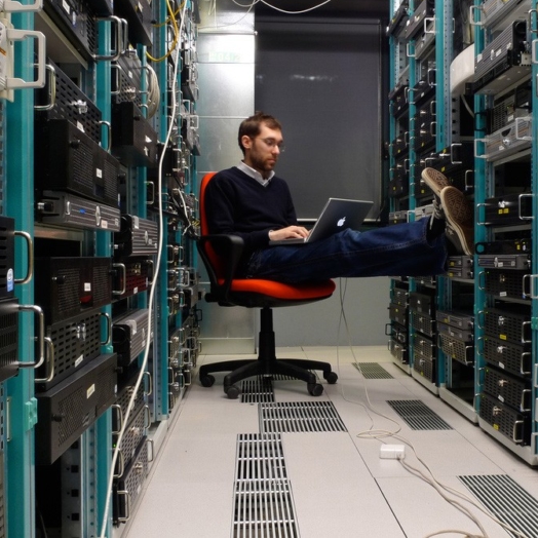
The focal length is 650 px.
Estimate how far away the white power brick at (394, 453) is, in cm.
221.9
